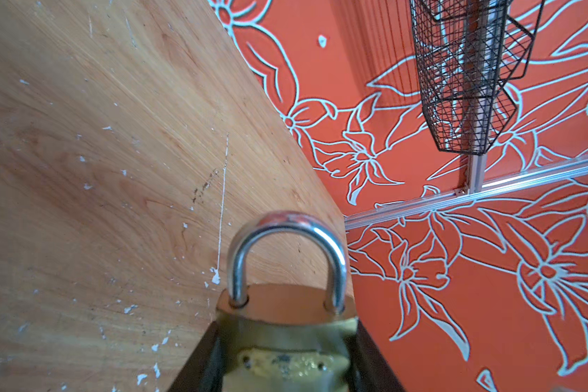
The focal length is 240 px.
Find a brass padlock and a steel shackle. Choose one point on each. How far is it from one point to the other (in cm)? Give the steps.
Brass padlock: at (287, 330), depth ~ 7.1 cm
Steel shackle: at (278, 221), depth ~ 6.9 cm
Offset across the image ~ 3.1 cm
Depth offset = 7.1 - 6.9 = 0.2 cm
Straight-line distance = sqrt(offset across the image**2 + depth offset**2) = sqrt(3.1**2 + 0.2**2) = 3.1 cm
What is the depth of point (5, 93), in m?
0.132
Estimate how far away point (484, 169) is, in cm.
62.6
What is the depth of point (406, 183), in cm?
72.3
